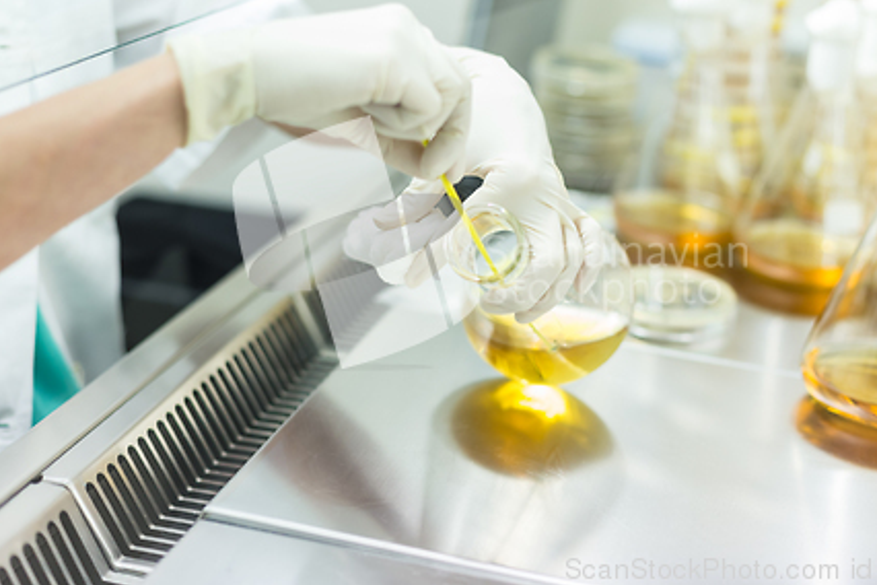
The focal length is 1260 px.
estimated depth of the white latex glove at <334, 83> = 630 mm
